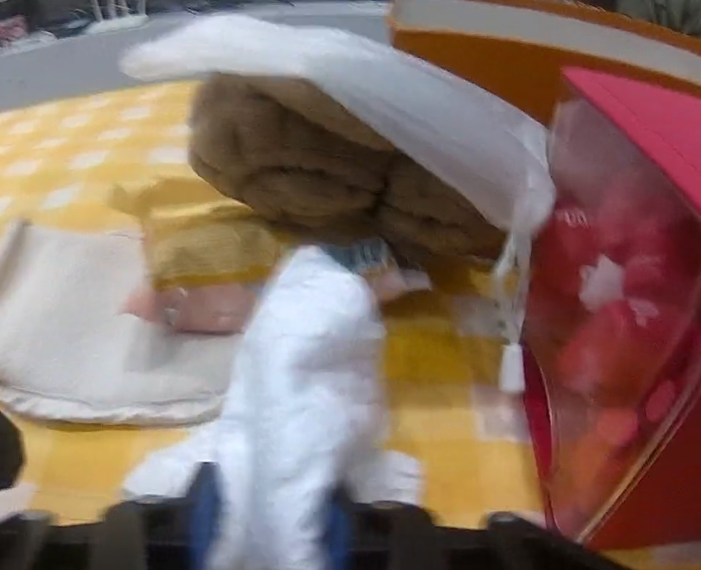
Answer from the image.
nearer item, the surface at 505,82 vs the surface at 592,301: The surface at 592,301.
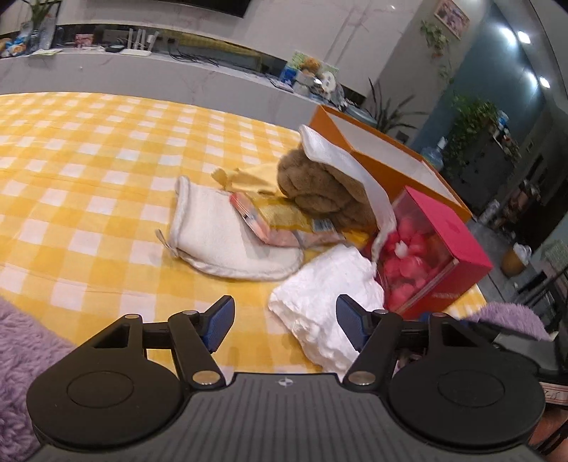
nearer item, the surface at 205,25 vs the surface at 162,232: The surface at 162,232.
